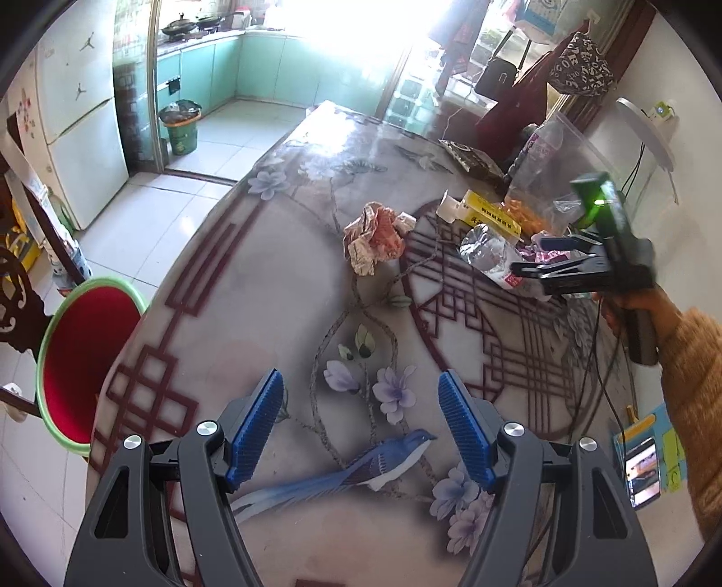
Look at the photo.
- closer to camera (the surface at x=515, y=197 vs the surface at x=159, y=208): The surface at x=515, y=197
- closer to camera (the surface at x=240, y=201 vs the surface at x=372, y=425): The surface at x=372, y=425
- closer to camera (the surface at x=266, y=230 vs the surface at x=171, y=384): The surface at x=171, y=384
